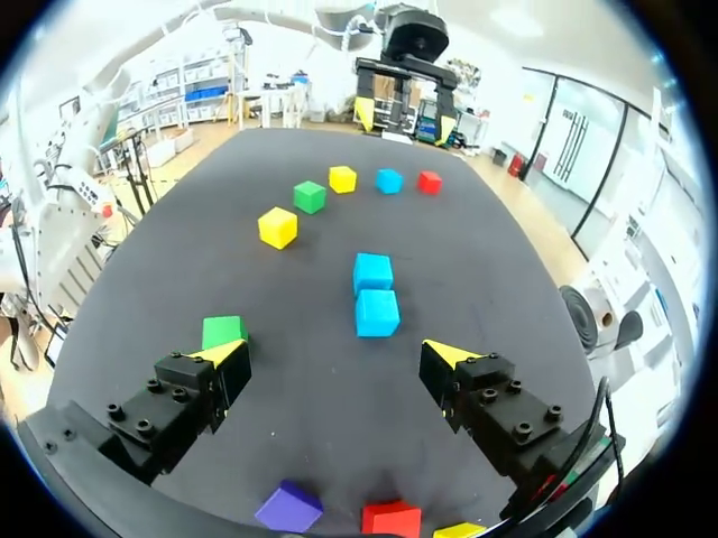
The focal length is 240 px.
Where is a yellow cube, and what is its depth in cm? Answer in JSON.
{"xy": [277, 223], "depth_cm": 24.0}
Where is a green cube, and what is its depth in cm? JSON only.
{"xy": [310, 195], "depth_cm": 28.9}
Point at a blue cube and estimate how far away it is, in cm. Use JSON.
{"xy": [377, 307], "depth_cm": 18.5}
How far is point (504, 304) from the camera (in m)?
0.24
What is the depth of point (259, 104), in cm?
311.1
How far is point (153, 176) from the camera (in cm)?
189.7
